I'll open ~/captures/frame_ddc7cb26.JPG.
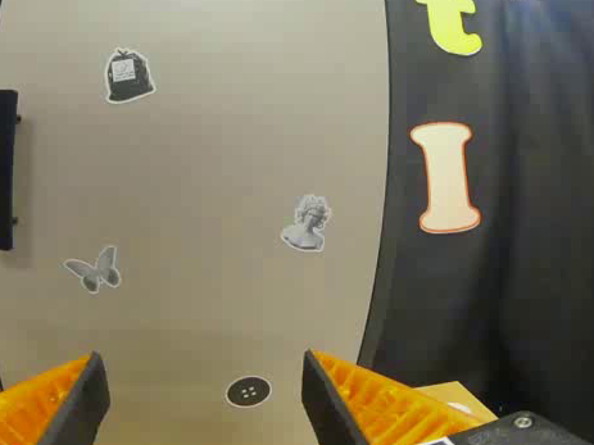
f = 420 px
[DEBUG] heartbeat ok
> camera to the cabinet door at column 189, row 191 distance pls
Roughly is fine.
Somewhere near 32 centimetres.
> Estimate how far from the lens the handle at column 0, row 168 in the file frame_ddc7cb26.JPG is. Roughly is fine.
Roughly 25 centimetres.
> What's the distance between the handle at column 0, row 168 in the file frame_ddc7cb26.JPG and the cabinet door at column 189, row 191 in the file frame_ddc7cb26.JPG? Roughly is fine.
Straight line: 16 centimetres.
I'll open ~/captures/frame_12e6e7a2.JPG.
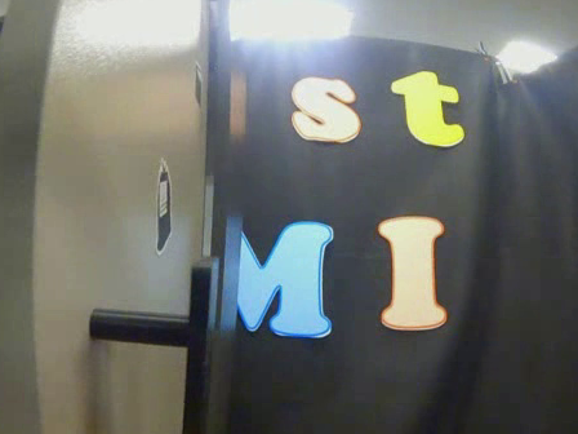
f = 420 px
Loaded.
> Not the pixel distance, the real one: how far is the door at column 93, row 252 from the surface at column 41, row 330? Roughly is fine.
Around 4 centimetres, point to point.
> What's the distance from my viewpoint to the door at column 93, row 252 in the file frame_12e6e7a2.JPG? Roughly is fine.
Looks like 11 centimetres.
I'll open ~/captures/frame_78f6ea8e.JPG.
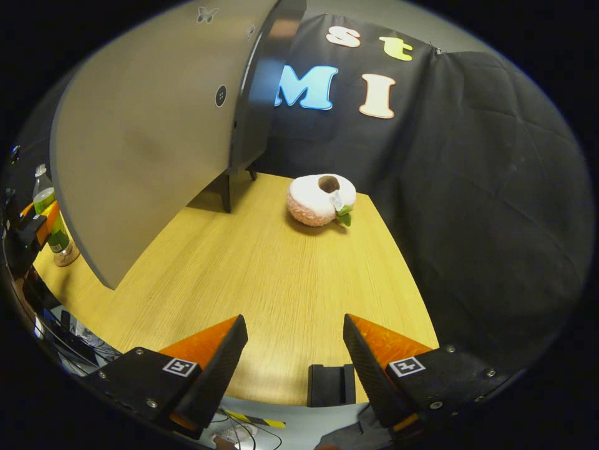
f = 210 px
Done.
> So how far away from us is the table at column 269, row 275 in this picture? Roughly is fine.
Close to 32 centimetres.
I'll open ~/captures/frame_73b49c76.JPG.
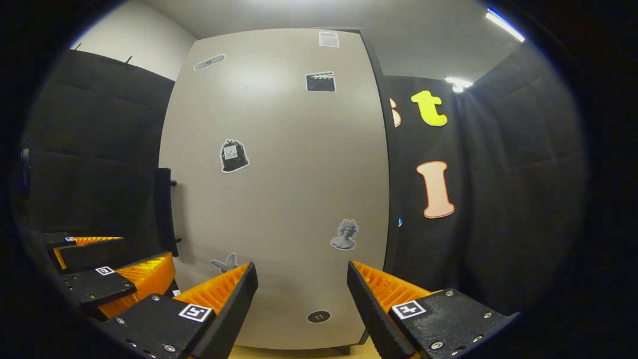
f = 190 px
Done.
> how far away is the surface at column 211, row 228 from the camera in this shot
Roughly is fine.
Looks like 22 centimetres.
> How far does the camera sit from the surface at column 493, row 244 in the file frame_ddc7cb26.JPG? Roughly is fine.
90 centimetres or so.
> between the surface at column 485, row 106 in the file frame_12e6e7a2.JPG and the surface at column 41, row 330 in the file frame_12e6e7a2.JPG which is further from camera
Probably the surface at column 485, row 106 in the file frame_12e6e7a2.JPG.
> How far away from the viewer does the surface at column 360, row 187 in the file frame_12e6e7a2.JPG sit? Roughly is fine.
101 centimetres.
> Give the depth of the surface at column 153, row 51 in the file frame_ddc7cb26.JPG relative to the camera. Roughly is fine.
Maybe 29 centimetres.
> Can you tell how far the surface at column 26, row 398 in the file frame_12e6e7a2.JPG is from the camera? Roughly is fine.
I'd estimate 7 centimetres.
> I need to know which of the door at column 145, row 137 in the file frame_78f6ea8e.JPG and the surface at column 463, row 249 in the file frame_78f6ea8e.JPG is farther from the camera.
The surface at column 463, row 249 in the file frame_78f6ea8e.JPG is farther.
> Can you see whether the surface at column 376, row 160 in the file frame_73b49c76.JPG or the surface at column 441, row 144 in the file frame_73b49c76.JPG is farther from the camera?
the surface at column 441, row 144 in the file frame_73b49c76.JPG
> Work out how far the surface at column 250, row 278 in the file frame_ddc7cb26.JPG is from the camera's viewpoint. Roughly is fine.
34 centimetres, roughly.
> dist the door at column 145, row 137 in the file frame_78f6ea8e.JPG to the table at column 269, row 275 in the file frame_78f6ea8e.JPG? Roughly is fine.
The distance is about 28 centimetres.
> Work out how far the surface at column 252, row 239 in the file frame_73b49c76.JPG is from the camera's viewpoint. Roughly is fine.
That's 23 centimetres.
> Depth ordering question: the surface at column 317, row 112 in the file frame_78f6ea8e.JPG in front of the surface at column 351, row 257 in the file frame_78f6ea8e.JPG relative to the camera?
No
